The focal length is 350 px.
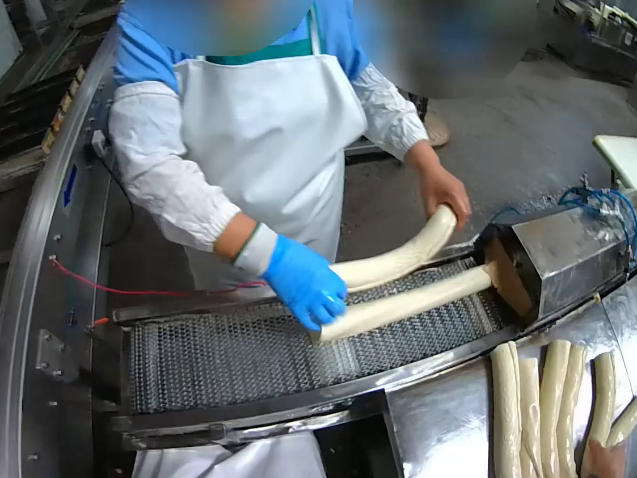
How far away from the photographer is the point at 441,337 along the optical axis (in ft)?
1.903

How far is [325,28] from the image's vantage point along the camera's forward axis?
0.467 metres

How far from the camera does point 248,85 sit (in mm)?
429

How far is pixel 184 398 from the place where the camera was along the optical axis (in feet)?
1.548

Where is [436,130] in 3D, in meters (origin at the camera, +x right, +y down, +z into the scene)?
(0.781, -0.669, 2.071)

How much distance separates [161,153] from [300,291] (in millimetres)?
258

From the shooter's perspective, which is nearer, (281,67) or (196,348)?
(281,67)

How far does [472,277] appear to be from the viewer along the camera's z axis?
60.9 centimetres

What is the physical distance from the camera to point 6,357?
0.406 m

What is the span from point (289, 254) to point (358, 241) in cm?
120.3

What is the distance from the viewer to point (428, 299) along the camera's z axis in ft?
1.963

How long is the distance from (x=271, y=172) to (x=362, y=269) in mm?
211

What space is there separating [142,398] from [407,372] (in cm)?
42.8

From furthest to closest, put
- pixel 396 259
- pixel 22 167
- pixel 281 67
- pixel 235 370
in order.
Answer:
pixel 22 167
pixel 396 259
pixel 235 370
pixel 281 67

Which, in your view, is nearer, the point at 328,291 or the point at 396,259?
the point at 328,291

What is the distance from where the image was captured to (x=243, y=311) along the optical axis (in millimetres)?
580

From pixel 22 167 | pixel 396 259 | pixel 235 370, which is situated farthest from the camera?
pixel 22 167

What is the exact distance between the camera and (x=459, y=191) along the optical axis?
1.940 ft

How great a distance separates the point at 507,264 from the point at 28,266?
946 mm

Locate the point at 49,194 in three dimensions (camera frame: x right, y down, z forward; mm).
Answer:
(-618, -105, 630)

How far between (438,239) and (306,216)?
248 mm

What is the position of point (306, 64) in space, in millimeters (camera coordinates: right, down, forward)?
(-8, -253, 466)

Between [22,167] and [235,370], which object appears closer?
[235,370]
